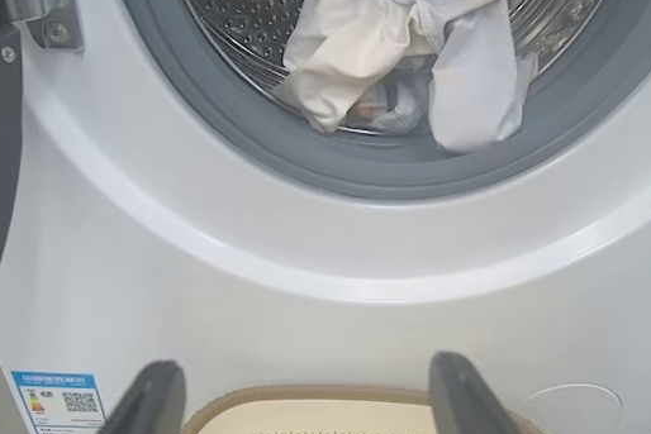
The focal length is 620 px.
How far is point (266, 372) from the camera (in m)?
0.474
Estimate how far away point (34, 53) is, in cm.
32.8
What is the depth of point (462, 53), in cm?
38.3
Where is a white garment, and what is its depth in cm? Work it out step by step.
Pixel: (389, 9)
Opposite edges: (300, 17), (528, 82)
Apparent size = sqrt((528 - 300)**2 + (82 - 17)**2) = 237 px
Actual size ~ 15.2 cm
Depth = focal length * actual size / apparent size = 620 * 15.2 / 237 = 39.8 cm
